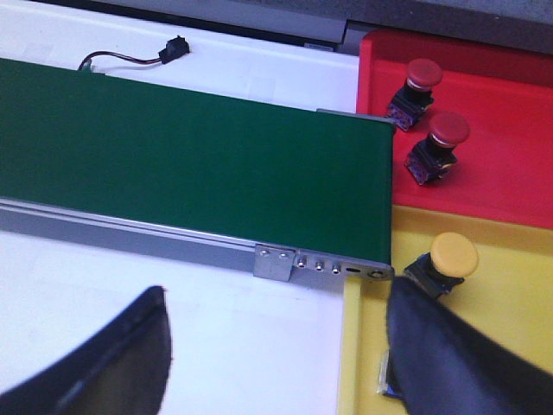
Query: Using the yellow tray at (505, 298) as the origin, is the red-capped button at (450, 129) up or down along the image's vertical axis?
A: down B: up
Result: B: up
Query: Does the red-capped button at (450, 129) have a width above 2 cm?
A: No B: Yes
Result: B: Yes
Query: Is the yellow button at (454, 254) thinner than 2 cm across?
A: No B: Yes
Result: A: No
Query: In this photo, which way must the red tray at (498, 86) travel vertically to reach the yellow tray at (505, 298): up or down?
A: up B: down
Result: B: down
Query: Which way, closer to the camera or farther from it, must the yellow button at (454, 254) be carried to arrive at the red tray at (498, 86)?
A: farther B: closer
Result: A: farther
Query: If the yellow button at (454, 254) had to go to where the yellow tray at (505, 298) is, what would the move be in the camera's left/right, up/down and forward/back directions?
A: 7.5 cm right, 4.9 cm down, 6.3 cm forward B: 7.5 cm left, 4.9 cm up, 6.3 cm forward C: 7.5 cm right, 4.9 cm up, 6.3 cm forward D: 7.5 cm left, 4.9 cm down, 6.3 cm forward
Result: A: 7.5 cm right, 4.9 cm down, 6.3 cm forward
